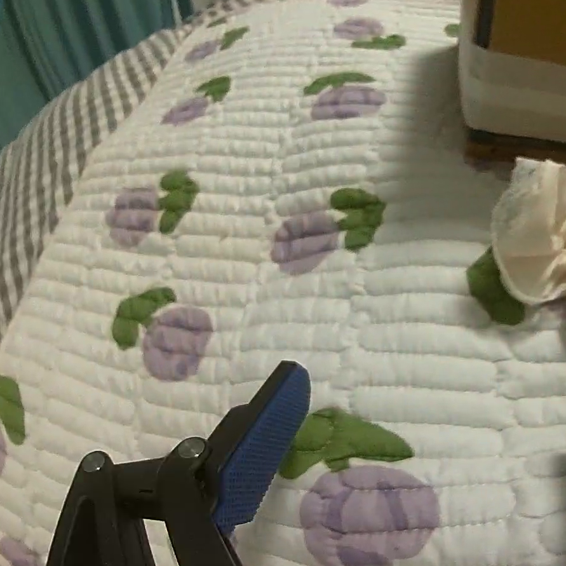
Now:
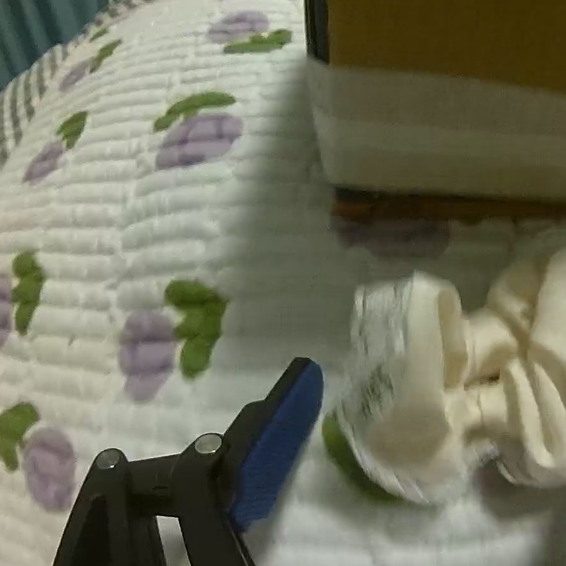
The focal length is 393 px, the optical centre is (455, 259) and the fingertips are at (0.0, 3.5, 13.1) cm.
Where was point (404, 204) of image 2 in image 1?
[514, 150]
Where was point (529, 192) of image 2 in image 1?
out of view
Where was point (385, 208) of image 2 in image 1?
[501, 151]
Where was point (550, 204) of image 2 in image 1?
out of view
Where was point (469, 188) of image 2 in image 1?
[561, 137]
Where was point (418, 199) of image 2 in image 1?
[524, 146]
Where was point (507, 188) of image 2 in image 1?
out of view
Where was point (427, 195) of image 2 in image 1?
[534, 140]
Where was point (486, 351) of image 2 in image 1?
out of view
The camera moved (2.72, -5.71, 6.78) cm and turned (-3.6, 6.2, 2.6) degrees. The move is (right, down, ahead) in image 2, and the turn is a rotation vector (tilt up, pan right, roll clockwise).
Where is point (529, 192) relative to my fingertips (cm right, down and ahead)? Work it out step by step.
In image 1: out of view, so can't triangulate
Depth by eye ≈ 14.3 cm
Right of the camera = (x - centre x) · depth / focal length = (529 - 455) · 14.3 / 393 = 2.7 cm
Down from the camera = (y - centre y) · depth / focal length = (192 - 259) · 14.3 / 393 = -2.4 cm
From the fingertips = (right, down, depth) - fingertips = (2.7, -2.4, 14.3) - (0.0, 3.5, 13.1) = (2.7, -5.9, 1.2) cm
Would the fingertips close on that exact spot? no
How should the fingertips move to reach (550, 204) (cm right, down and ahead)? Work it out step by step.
In image 1: out of view, so can't triangulate
Depth by eye ≈ 15.1 cm
Right of the camera = (x - centre x) · depth / focal length = (550 - 455) · 15.1 / 393 = 3.7 cm
Down from the camera = (y - centre y) · depth / focal length = (204 - 259) · 15.1 / 393 = -2.1 cm
From the fingertips = (right, down, depth) - fingertips = (3.7, -2.1, 15.1) - (0.0, 3.5, 13.1) = (3.7, -5.6, 2.0) cm
Would the fingertips close on that exact spot? no
